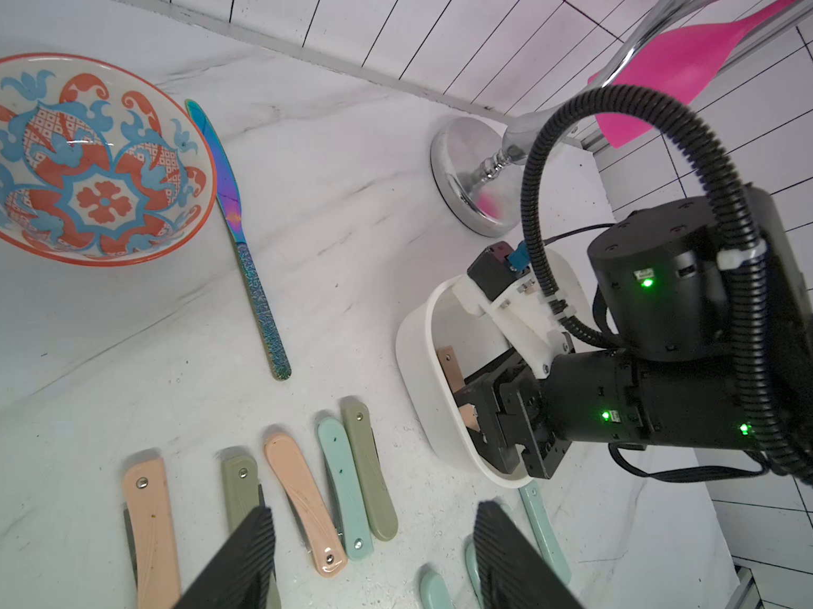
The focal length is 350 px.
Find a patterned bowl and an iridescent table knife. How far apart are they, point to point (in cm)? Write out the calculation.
Patterned bowl: at (75, 161), depth ≈ 22.8 cm
Iridescent table knife: at (229, 200), depth ≈ 28.3 cm
Offset in the image plane ≈ 8.0 cm
Depth offset = 28.3 - 22.8 = 5.5 cm
Straight-line distance = sqrt(offset in the image plane^2 + depth offset^2) = sqrt(8.0^2 + 5.5^2) = 9.7 cm
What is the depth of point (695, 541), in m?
0.510
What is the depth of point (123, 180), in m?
0.241
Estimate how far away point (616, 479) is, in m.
0.452
